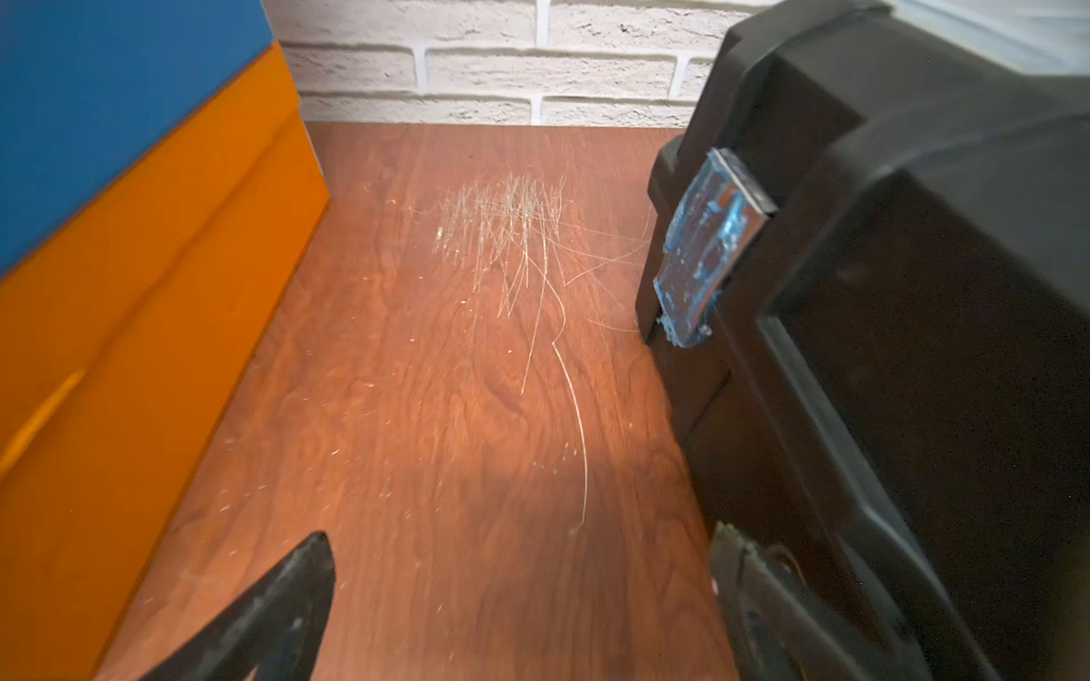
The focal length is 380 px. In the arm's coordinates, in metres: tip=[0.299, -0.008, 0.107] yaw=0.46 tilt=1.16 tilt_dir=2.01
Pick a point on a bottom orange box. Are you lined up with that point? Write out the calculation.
Bottom orange box: pixel (149, 324)
Going straight down, the gripper lands at: (518, 608)
Error right in the image ≈ -0.173 m
Error up in the image ≈ 0.091 m
Image right, in the arm's axes = (cos(yaw), sin(yaw)) = (cos(0.46), sin(0.46)) = (0.896, 0.444)
Image up, in the arm's axes = (-sin(yaw), cos(yaw)) = (-0.444, 0.896)
Move = error right · image right + error up · image up = -0.173 · (0.896, 0.444) + 0.091 · (-0.444, 0.896) = (-0.195, 0.005) m
New position = tip + move = (0.299, -0.008) + (-0.195, 0.005) = (0.104, -0.003) m
Distance to move = √((-0.195)² + 0.005²) = 0.195 m
Lined up (within 0.02 m)? 0.195 ≥ 0.02, so no
